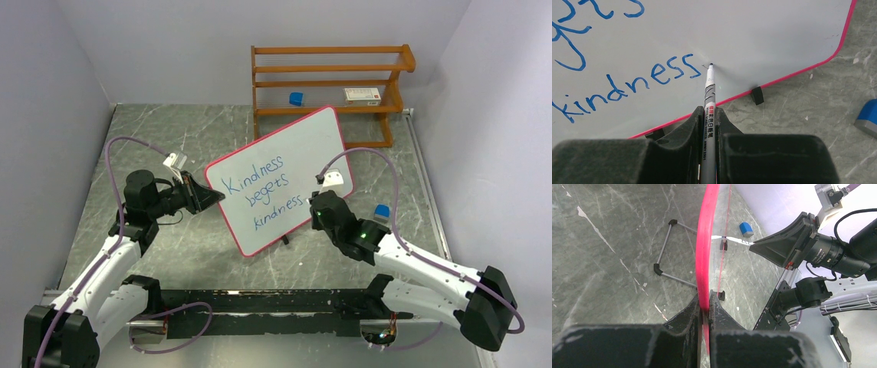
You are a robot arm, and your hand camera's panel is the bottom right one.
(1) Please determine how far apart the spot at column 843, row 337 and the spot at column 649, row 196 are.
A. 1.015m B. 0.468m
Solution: A.
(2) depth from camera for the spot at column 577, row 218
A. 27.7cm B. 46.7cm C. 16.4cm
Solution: A.
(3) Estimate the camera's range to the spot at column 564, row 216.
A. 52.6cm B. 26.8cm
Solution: B.
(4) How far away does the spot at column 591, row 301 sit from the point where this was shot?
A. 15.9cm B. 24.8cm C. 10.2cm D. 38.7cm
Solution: B.
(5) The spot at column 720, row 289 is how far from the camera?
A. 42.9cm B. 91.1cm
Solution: A.
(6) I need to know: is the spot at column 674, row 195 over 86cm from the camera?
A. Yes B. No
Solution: B.
